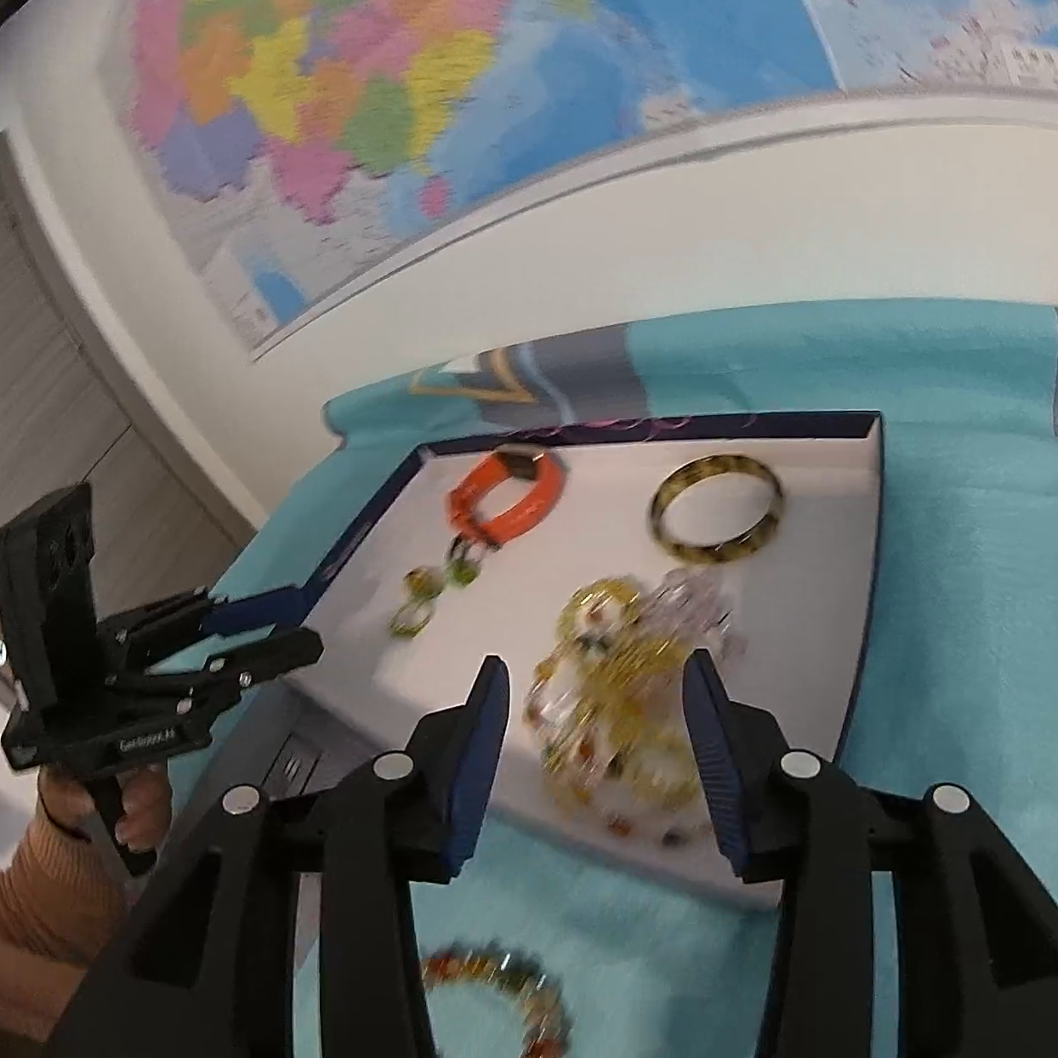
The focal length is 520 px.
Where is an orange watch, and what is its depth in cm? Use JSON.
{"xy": [511, 461], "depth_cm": 30.0}
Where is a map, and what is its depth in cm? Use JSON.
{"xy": [393, 119], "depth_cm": 25.3}
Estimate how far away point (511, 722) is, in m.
0.196
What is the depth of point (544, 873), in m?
0.148
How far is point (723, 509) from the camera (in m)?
0.226
